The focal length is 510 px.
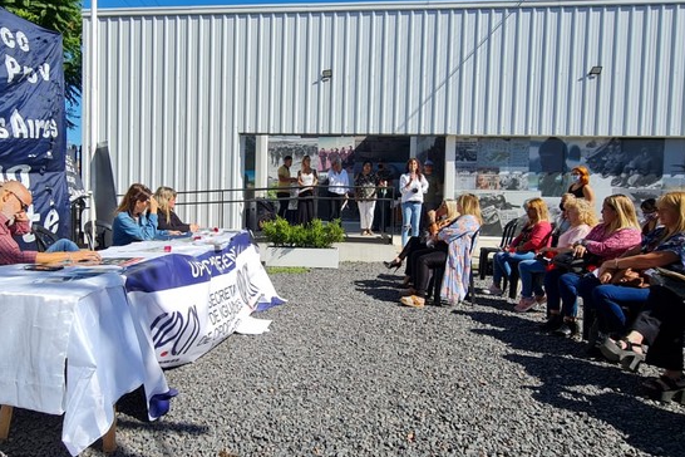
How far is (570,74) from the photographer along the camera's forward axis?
367 inches

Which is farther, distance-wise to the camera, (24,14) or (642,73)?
(24,14)

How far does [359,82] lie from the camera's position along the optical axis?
9.60m

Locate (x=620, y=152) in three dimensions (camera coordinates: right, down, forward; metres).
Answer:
(5.19, -1.42, 9.56)

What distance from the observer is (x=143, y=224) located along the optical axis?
217 inches

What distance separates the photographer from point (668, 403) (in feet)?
10.8

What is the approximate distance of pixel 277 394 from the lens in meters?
3.29

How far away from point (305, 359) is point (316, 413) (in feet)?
3.14

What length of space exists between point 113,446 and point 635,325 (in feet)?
11.0

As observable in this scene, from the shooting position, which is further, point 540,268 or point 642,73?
point 642,73

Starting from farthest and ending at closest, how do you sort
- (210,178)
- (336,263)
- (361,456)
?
(210,178)
(336,263)
(361,456)

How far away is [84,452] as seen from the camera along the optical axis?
2.55 metres

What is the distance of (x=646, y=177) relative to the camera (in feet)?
31.2

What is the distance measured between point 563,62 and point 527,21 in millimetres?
989

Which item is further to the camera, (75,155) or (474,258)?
(75,155)

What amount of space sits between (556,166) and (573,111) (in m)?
1.04

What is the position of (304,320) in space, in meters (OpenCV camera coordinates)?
(-0.39, 0.94, 5.15)

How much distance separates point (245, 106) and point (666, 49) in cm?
776

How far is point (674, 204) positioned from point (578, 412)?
1.58m

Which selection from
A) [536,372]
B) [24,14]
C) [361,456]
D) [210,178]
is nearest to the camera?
[361,456]

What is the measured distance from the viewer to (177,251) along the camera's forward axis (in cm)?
400

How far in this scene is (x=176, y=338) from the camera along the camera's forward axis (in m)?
3.47

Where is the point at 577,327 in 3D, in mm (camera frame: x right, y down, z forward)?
(2168, 908, 4715)
